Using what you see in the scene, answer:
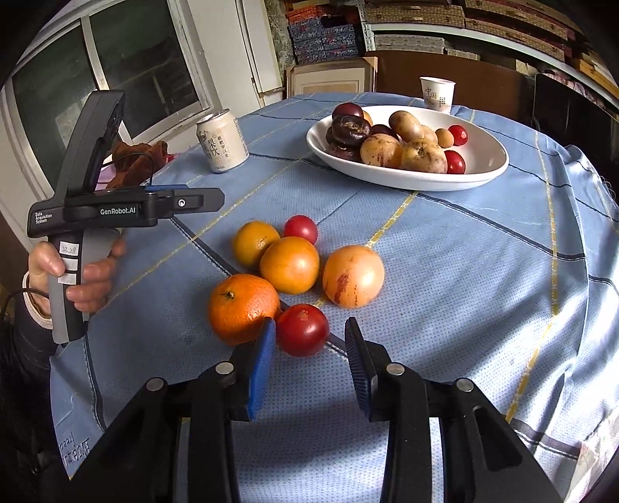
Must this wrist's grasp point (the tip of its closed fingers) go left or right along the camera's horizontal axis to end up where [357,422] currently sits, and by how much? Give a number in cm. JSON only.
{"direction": "right", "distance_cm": 2.3}

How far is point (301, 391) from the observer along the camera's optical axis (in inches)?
4.69

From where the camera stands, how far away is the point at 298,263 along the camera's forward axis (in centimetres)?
14.0

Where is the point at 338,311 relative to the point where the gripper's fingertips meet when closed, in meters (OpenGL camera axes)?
(0.016, 0.006, -0.021)

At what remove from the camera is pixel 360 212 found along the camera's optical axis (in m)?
0.21

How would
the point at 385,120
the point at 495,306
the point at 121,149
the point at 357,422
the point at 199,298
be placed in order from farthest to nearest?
the point at 121,149 > the point at 385,120 > the point at 199,298 > the point at 495,306 > the point at 357,422

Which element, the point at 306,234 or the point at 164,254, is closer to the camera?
the point at 306,234

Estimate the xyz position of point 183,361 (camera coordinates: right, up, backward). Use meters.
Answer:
(-0.088, -0.068, -0.138)

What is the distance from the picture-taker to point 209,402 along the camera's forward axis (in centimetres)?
5.9

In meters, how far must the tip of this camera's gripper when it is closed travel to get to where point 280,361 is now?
0.03

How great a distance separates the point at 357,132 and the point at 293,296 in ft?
0.59

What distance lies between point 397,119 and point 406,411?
25.9 centimetres

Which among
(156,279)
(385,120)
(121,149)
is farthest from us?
(121,149)

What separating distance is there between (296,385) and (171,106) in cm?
157.7

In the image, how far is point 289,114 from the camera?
482 millimetres

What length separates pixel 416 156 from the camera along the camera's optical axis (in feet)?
0.59

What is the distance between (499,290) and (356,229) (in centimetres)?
12.4

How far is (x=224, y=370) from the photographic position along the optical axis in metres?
0.07

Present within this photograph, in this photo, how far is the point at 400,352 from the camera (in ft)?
0.41

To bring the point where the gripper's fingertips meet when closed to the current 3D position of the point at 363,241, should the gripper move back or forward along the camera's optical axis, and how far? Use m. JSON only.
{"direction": "forward", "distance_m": 0.051}

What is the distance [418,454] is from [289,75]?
181.3 centimetres

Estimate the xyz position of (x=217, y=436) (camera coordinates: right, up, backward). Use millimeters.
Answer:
(-25, -45, -47)

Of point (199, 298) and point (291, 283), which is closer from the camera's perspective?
point (291, 283)

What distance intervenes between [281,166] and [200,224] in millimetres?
130

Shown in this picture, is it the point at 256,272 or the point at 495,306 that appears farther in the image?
the point at 256,272

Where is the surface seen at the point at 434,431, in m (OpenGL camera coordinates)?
(0.064, -0.087, -0.089)

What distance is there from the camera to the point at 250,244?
0.539 ft
